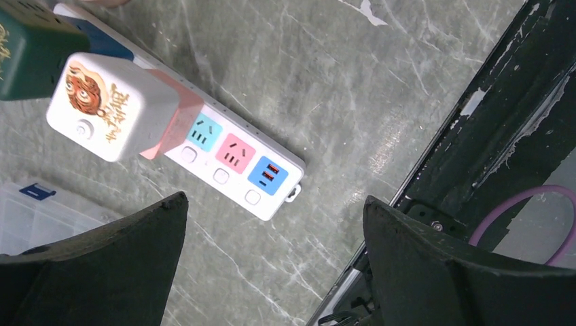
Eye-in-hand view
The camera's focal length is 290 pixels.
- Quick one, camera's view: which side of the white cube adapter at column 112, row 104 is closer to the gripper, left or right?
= right
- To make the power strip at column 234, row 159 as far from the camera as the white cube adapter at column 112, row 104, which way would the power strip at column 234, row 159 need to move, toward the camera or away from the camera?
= toward the camera
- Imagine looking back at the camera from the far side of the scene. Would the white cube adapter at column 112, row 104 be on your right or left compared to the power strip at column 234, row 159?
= right
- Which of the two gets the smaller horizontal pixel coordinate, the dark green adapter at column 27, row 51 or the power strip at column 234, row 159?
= the dark green adapter
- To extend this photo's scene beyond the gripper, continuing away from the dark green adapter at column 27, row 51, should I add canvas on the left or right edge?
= right
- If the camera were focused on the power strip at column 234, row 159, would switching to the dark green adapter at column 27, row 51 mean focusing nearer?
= yes
